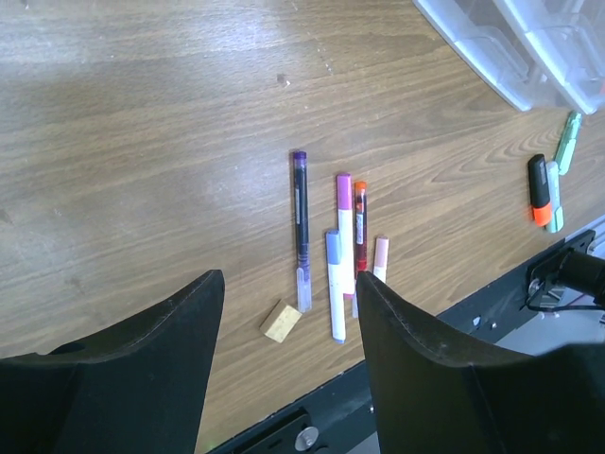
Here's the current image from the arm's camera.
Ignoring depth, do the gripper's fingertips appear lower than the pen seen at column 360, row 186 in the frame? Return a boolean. true
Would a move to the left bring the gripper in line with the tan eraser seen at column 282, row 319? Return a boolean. true
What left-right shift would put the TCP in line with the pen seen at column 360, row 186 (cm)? right: 5.6cm
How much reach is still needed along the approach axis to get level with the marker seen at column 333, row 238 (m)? ~0.125m
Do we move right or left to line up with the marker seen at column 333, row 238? right
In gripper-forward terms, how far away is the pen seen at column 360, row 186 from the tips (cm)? ~16.1cm
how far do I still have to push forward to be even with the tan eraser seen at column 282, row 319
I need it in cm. ~6.6cm
